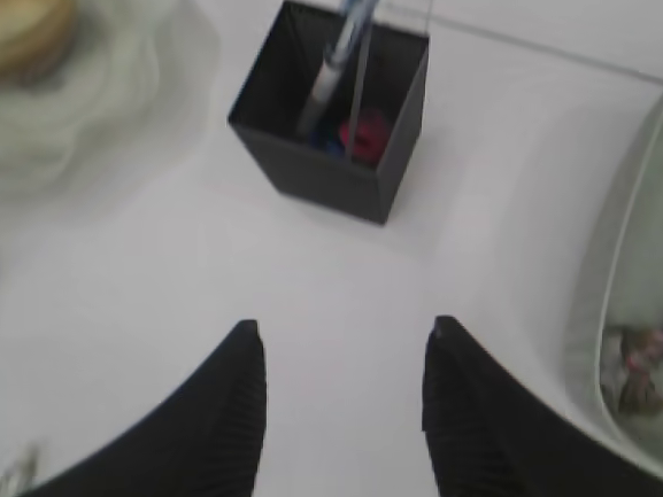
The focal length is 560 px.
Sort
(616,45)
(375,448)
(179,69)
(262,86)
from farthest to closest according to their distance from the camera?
1. (179,69)
2. (616,45)
3. (375,448)
4. (262,86)

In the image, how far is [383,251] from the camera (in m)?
0.33

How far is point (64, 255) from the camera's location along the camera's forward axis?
35.2 centimetres

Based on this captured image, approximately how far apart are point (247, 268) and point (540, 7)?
0.25 metres

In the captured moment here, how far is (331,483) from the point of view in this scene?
307 mm

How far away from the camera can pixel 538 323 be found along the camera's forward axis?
31.1 cm

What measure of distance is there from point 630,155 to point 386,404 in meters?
0.18

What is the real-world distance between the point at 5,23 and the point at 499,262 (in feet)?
1.04

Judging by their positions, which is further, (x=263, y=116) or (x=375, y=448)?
(x=375, y=448)

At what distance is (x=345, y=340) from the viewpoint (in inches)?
12.66

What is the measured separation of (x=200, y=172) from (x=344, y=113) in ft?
0.32

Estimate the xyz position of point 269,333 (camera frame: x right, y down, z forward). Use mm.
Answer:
(-35, 48, 327)

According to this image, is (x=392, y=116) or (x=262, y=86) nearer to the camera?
(x=262, y=86)

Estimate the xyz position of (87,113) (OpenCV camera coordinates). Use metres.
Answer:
(-0.159, -0.089, 0.372)

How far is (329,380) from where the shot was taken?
0.32 m

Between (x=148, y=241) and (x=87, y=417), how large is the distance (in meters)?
0.10

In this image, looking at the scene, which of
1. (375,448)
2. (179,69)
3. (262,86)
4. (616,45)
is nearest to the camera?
(262,86)

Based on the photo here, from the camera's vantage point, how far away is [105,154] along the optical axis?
36.5 centimetres

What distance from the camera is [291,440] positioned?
1.030 feet

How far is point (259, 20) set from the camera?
0.38 meters

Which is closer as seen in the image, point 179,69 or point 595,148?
point 595,148

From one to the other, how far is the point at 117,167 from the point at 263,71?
5.84 inches

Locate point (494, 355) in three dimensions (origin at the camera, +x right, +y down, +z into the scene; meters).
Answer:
(0.089, 0.058, 0.311)
